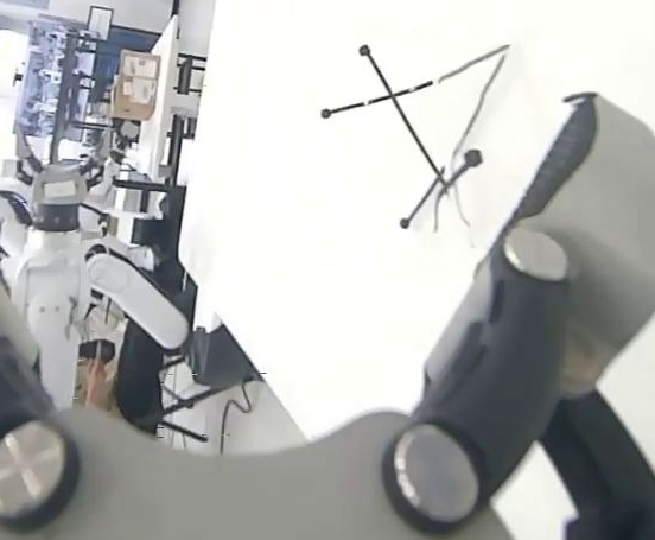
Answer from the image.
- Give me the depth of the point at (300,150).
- around 17.2 in
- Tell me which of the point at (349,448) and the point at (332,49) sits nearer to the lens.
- the point at (349,448)
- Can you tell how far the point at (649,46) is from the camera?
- around 6.4 in
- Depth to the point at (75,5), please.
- around 181.5 in
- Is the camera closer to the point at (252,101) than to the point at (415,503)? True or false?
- false
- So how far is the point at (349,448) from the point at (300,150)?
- around 14.9 in
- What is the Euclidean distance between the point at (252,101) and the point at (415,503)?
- around 21.8 in
